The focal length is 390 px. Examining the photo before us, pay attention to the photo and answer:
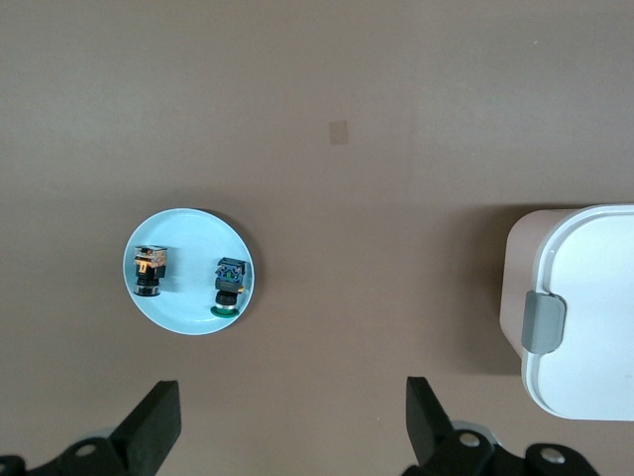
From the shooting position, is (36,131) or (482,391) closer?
(36,131)

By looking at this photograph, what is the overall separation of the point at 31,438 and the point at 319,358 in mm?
496

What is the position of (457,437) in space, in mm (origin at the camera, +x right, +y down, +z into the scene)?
(38, 55, 107)

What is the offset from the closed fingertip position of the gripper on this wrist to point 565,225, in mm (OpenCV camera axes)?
(246, -78, 202)

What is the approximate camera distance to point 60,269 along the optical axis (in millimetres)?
553

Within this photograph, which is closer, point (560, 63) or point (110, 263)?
point (560, 63)

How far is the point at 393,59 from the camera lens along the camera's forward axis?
0.47m

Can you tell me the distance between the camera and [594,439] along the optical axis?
586mm

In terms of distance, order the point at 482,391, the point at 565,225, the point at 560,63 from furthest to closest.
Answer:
the point at 482,391, the point at 560,63, the point at 565,225

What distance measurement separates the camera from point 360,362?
570mm

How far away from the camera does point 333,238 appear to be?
52.7cm

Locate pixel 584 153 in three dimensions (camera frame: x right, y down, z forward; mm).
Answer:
(340, -114, 488)

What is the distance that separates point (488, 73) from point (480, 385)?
1.427 feet

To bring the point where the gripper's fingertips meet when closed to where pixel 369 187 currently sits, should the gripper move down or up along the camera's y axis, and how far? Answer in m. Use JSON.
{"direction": "up", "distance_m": 0.134}

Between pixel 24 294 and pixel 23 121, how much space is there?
0.25 m

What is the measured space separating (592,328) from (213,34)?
1.771 feet

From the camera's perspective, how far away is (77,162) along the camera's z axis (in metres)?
0.52

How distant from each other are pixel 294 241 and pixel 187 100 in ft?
0.75

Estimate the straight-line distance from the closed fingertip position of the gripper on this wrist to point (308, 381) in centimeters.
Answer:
44.1

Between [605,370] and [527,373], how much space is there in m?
0.08

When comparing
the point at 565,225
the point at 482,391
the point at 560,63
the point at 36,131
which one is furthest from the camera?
the point at 482,391

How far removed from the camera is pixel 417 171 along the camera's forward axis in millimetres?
502

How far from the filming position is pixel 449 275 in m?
0.53

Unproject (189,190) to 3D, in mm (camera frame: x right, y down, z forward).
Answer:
(-177, -69, 519)

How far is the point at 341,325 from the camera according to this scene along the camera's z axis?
0.56 meters

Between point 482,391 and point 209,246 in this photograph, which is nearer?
point 209,246

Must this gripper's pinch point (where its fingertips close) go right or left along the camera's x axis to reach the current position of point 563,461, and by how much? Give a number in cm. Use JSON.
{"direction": "right", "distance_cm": 6.9}
